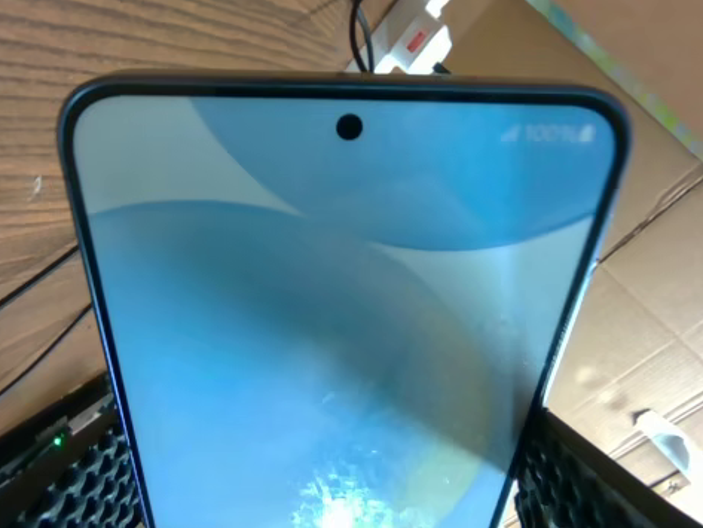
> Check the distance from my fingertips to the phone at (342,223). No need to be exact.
roughly 5 cm
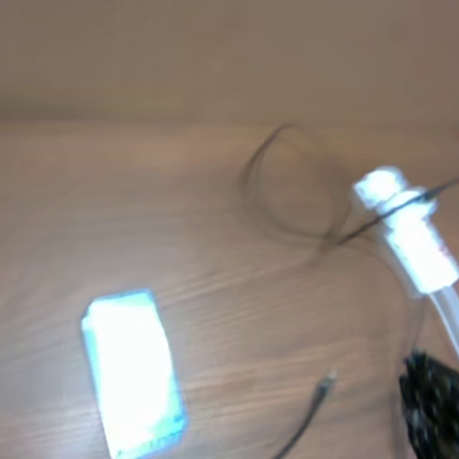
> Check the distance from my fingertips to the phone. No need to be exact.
roughly 38 cm
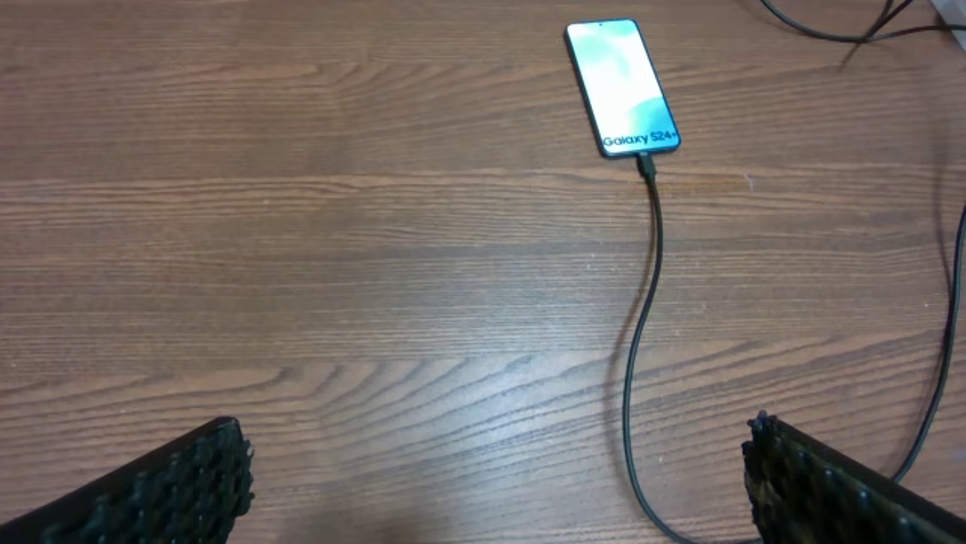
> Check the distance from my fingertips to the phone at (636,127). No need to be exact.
roughly 41 cm
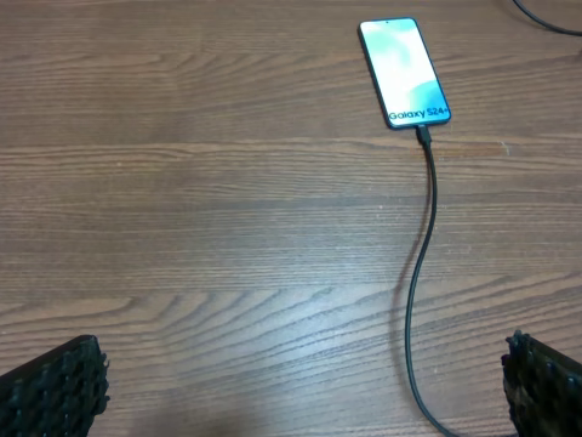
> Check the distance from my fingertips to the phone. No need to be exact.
roughly 42 cm
